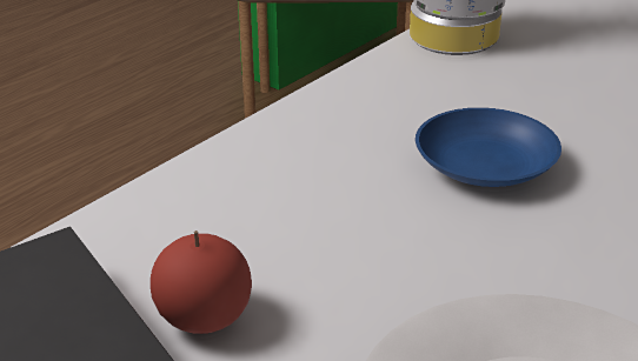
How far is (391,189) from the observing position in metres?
0.683

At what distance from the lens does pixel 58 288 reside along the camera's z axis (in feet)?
1.735

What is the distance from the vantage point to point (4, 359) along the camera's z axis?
480 millimetres

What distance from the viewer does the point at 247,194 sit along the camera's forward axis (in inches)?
26.71

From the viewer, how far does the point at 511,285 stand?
59.1cm

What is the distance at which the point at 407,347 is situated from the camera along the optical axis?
20.68 inches

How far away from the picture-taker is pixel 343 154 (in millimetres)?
725

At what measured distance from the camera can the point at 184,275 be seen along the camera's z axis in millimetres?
520

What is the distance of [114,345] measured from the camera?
48.9 centimetres
